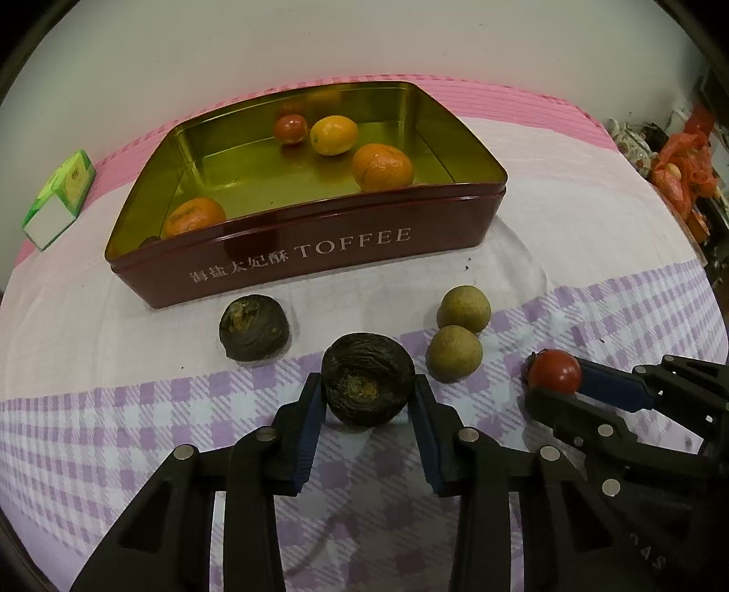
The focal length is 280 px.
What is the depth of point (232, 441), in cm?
11.1
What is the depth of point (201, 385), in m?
0.124
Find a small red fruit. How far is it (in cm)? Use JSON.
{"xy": [555, 370], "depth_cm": 10.7}
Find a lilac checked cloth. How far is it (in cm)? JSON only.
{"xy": [368, 525], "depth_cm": 9.6}
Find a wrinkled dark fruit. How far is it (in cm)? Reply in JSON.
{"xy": [368, 373], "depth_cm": 10.5}
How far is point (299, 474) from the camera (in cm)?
6.8
